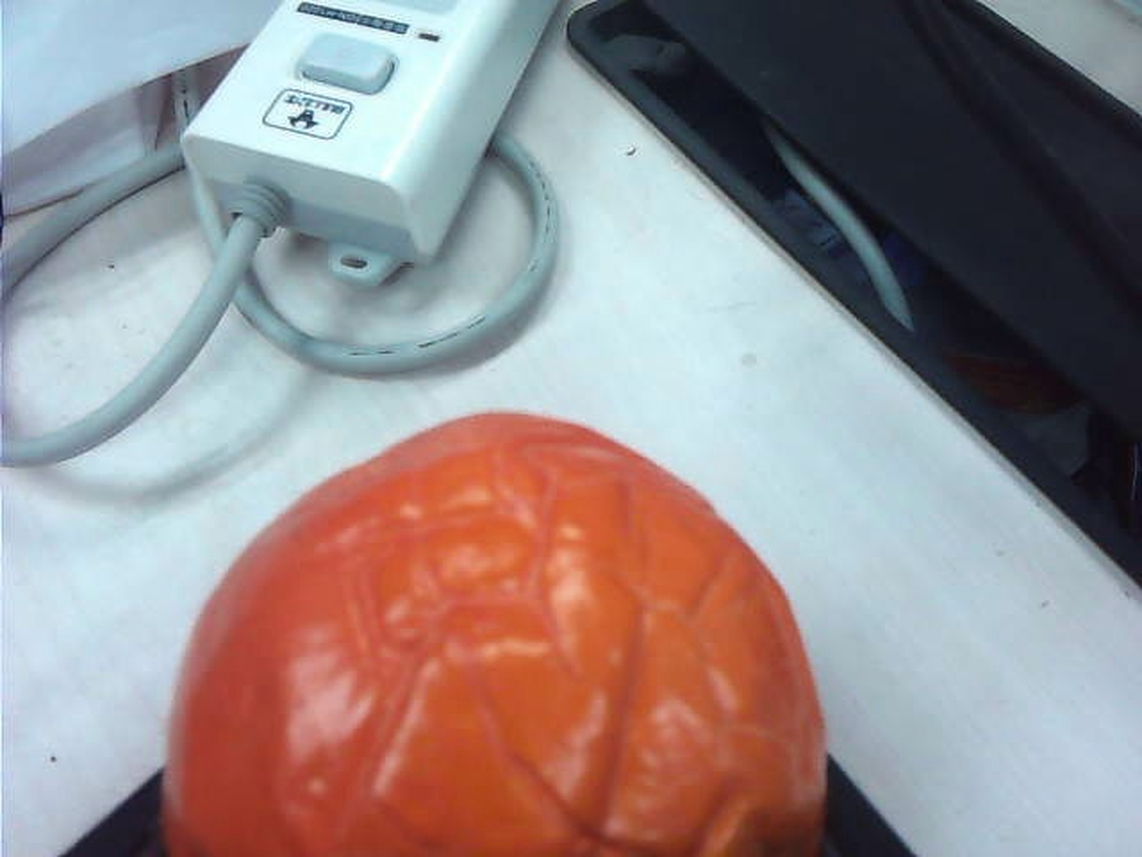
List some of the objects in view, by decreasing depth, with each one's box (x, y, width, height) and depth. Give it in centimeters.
black plastic tray: [569, 0, 573, 582]; 23.7 cm
white paper bag: [0, 0, 278, 214]; 19.9 cm
white power strip: [182, 0, 375, 284]; 18.6 cm

